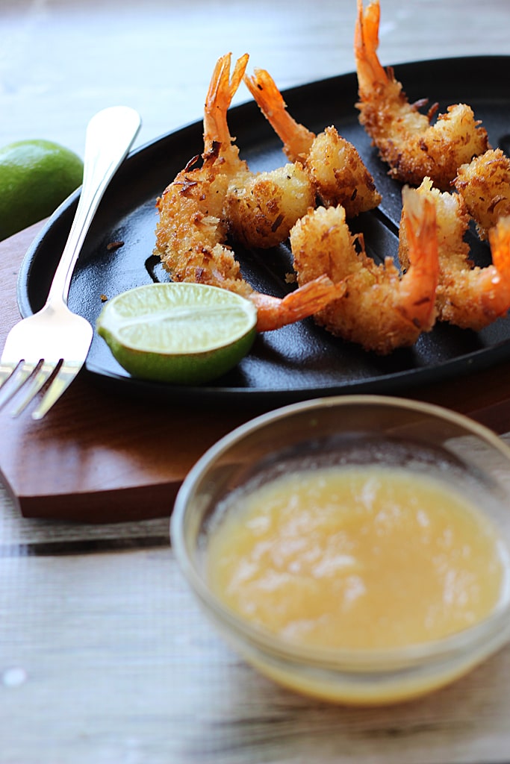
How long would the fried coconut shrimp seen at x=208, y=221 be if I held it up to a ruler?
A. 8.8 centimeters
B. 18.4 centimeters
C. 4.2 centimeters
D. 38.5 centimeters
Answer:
A
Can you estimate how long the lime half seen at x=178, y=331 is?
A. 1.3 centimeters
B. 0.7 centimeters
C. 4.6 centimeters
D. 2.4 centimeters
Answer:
C
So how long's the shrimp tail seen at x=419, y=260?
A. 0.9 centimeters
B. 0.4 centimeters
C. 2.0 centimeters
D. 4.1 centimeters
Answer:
D
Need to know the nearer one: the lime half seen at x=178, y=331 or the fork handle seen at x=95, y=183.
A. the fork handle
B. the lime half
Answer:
B
